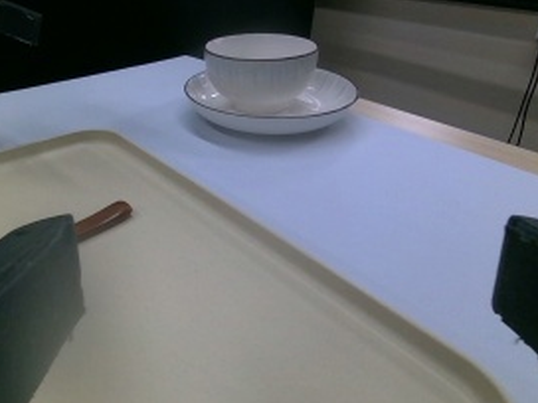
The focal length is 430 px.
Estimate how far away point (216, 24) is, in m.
1.157
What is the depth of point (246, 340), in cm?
21.0
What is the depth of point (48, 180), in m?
0.334
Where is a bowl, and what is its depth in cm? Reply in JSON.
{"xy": [260, 64], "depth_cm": 38.5}
